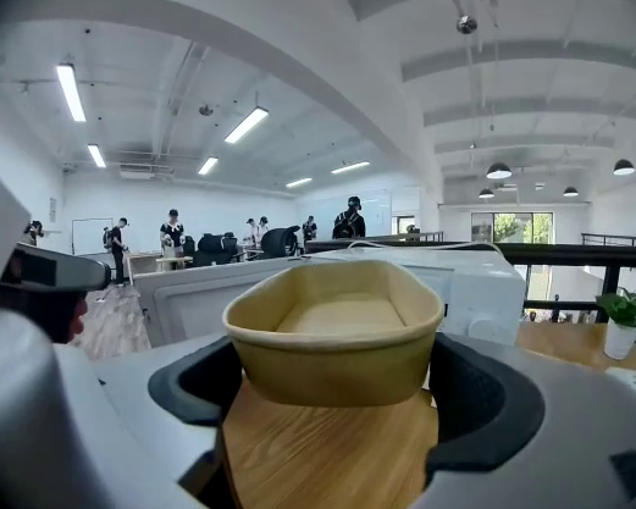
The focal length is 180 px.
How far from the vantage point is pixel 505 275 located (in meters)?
0.17

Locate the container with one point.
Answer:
(339, 346)

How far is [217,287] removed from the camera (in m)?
0.34

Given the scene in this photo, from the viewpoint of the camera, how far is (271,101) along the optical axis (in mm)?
2973

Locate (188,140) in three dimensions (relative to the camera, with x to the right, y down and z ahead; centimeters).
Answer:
(-338.5, -283.7, 381.4)

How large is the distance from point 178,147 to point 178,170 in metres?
0.70

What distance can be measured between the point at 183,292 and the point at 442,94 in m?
4.57

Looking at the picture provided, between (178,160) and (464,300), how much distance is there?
6.52 meters

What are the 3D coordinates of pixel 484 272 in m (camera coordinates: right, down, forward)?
(0.217, 0.027, 0.189)

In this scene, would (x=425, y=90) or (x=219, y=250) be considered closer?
(x=219, y=250)

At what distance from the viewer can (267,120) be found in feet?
11.82

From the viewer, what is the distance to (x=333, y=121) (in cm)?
375.6

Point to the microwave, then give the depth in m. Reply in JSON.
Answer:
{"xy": [460, 283], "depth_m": 0.208}

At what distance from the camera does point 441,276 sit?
0.812 feet

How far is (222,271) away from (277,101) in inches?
160.51

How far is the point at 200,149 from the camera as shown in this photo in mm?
4388

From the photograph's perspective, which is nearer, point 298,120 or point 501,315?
point 501,315

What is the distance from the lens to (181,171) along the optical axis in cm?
449.8

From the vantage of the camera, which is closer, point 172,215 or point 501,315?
point 501,315
